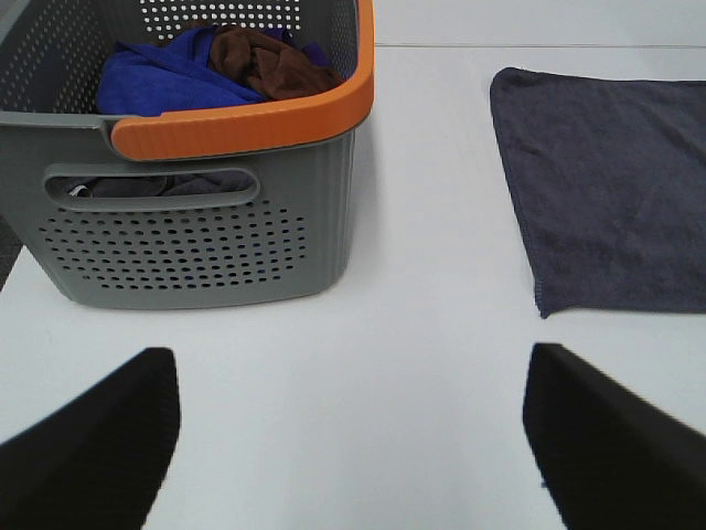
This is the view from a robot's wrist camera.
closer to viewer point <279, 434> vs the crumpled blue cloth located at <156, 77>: point <279, 434>
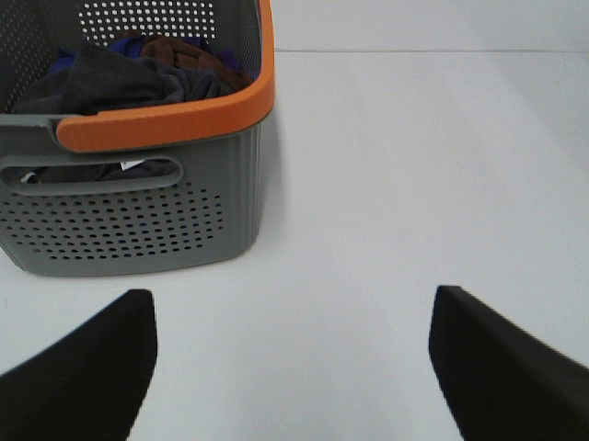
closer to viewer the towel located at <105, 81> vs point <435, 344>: point <435, 344>
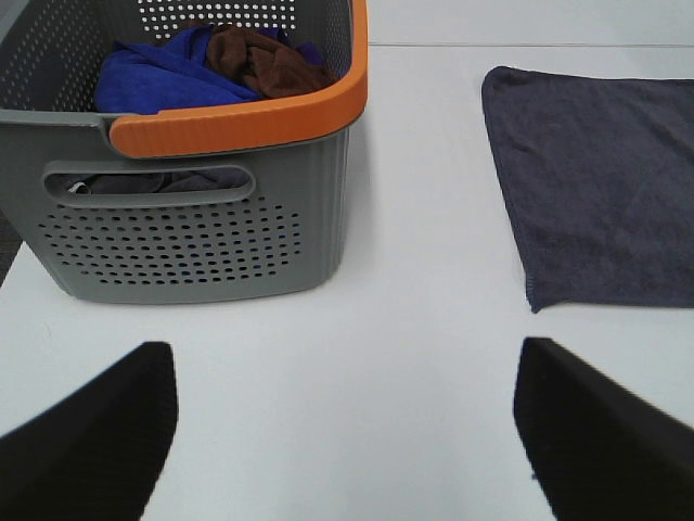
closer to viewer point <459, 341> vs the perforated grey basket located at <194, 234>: the perforated grey basket located at <194, 234>
